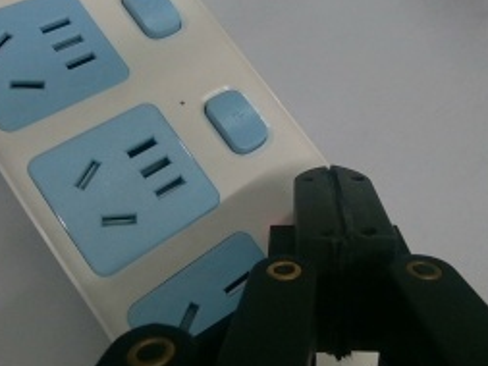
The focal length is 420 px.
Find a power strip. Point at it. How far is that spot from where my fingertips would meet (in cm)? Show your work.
Where the fingertips would meet: pixel (325, 205), depth ≈ 11.4 cm
Power strip: pixel (120, 139), depth ≈ 10.5 cm
Forward = object depth - fingertip depth = 10.5 - 11.4 = -0.9 cm
Right of the fingertips ≈ -5.2 cm
Down from the fingertips ≈ -1.7 cm
Distance = √(forward² + right² + down²) = √((-0.9)² + (-5.2)² + (-1.7)²) = 5.5 cm
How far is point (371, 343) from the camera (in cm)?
8.0
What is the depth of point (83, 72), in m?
0.109
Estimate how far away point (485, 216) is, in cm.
16.2
